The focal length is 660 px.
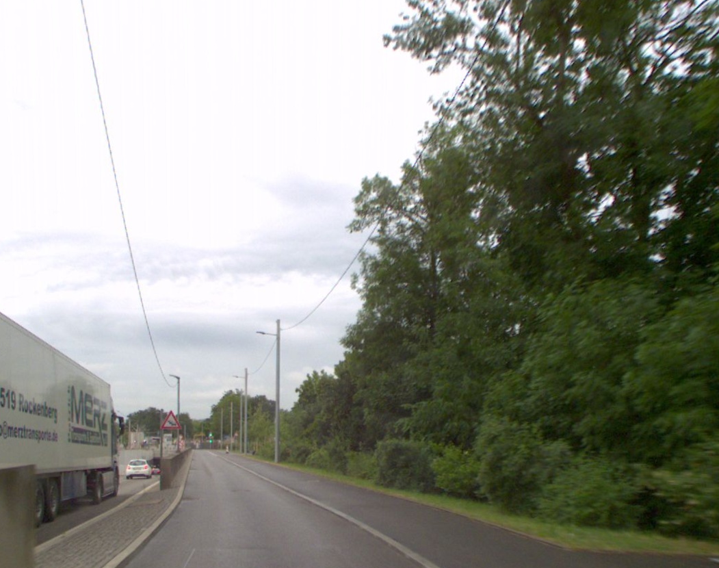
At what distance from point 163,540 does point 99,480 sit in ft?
35.0

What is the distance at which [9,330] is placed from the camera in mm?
11549

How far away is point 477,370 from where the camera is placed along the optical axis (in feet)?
87.5

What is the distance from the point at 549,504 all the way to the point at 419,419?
11133 mm

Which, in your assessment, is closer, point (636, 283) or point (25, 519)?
point (25, 519)

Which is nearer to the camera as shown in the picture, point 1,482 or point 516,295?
point 1,482

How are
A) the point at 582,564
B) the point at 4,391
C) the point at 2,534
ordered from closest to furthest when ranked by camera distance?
the point at 2,534 < the point at 582,564 < the point at 4,391

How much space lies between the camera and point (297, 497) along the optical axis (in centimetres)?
1900

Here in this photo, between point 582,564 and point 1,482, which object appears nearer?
point 1,482

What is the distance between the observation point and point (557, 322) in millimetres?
17427

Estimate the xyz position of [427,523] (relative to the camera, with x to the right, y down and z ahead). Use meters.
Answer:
(1.28, 4.37, 12.09)

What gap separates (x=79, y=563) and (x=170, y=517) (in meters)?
5.84

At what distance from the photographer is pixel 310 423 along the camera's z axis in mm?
61159

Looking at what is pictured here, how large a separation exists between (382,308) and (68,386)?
19.1 m

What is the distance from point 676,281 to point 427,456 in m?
9.45

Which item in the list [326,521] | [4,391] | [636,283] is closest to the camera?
[4,391]

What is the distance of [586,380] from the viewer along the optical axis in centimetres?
1634

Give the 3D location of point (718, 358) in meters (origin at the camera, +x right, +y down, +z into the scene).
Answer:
(6.99, 1.56, 14.25)

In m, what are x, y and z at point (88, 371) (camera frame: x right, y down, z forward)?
(-7.86, 2.36, 18.35)

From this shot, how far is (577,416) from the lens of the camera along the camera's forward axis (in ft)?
59.9

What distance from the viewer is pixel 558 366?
680 inches

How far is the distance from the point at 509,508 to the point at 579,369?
414 centimetres

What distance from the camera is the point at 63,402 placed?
15204 millimetres
